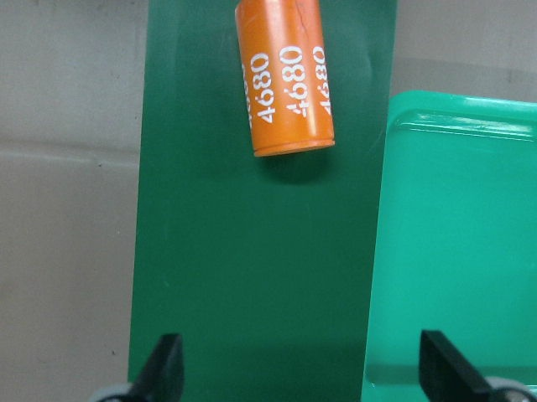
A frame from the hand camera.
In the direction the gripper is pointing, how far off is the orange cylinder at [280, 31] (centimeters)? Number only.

4.8

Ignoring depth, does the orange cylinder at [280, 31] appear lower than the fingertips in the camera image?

no

